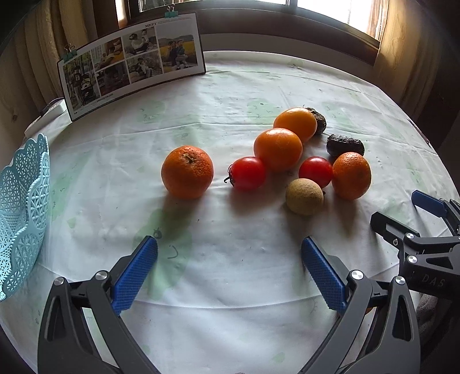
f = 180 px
In the real scene, the tan round fruit near column 304, row 196 and the photo calendar near column 129, row 62 are separated by 35.1 centimetres, point to point.
To grasp the tomato, the gripper must open about 2.8 centimetres.
The distance between the lens and the tomato is 12.5 centimetres.
The camera sees the photo calendar at a depth of 22.4 centimetres.
